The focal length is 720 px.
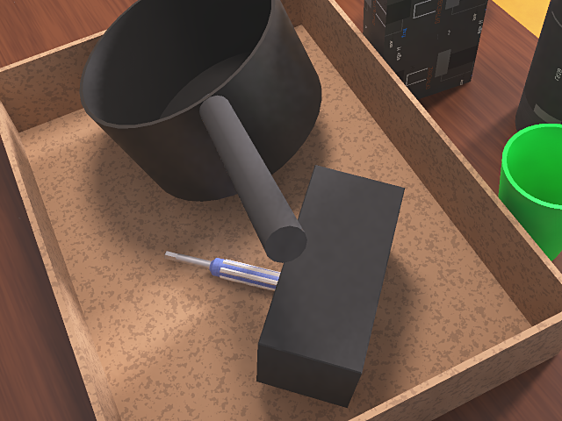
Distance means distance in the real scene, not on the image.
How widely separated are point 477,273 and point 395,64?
18.8cm

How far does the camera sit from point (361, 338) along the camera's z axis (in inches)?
17.15

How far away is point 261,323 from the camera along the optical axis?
0.534m

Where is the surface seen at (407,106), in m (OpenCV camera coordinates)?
(0.099, -0.082, 0.564)

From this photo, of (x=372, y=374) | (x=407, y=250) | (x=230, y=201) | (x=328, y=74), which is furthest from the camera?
(x=328, y=74)

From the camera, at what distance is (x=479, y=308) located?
1.737 ft

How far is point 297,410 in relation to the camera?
1.625 ft

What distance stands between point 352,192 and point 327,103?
184mm

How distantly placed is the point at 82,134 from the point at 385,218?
1.028ft

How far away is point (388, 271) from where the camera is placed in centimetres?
55.2

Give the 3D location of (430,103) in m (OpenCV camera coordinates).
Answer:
(0.136, -0.097, 0.650)

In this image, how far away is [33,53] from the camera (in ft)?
2.371

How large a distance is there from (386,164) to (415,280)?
0.113 metres

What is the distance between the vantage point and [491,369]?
457mm

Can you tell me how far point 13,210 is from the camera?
0.612 m

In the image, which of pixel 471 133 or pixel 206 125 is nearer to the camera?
pixel 206 125

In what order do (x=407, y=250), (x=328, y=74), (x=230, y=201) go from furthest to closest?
(x=328, y=74) > (x=230, y=201) > (x=407, y=250)

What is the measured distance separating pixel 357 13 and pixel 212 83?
0.181 meters

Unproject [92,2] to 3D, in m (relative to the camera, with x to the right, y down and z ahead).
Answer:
(-0.200, -0.221, 0.762)

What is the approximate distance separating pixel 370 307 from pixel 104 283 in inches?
8.90

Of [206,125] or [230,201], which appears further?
[230,201]

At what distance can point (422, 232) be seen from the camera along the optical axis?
22.41 inches

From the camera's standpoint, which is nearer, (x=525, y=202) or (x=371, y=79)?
(x=525, y=202)
